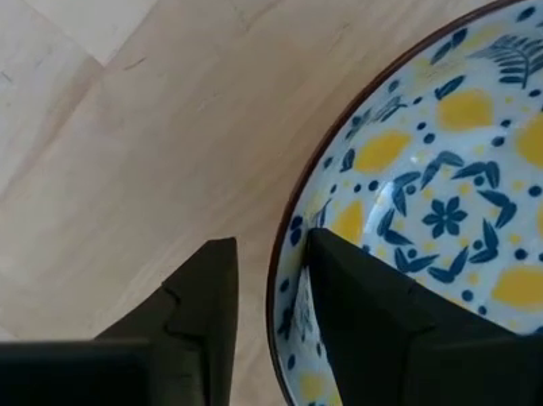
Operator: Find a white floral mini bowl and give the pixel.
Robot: (495, 163)
